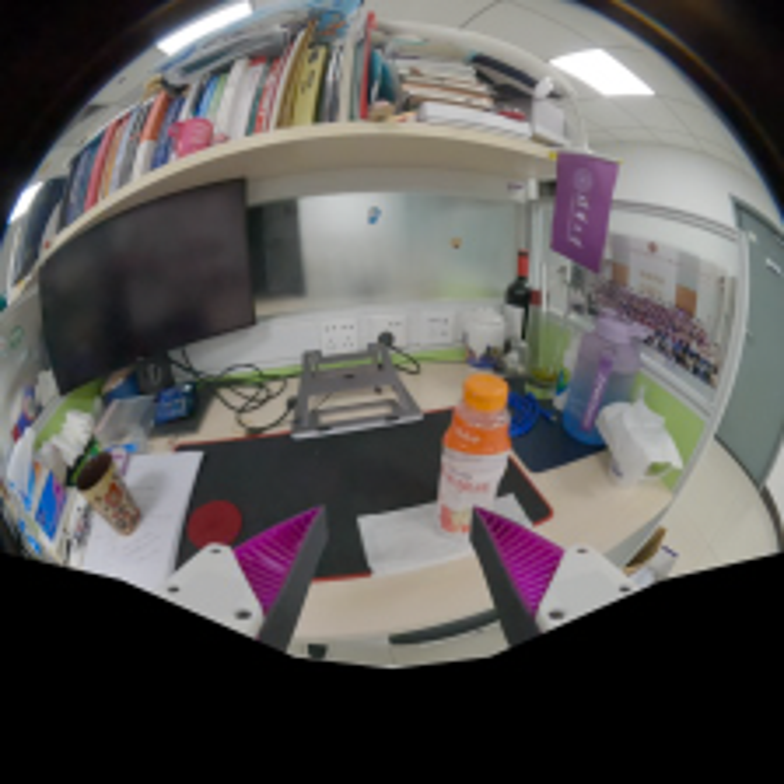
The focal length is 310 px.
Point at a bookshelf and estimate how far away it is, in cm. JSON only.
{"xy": [299, 159], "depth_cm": 39.7}
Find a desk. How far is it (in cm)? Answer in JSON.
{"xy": [596, 519], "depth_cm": 31.5}
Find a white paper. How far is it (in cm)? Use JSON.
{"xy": [414, 540], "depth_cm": 32.7}
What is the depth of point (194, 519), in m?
0.33
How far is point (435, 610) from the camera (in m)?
0.25
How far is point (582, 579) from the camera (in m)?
0.07
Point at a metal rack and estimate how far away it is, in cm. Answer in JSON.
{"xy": [355, 386], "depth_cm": 58.4}
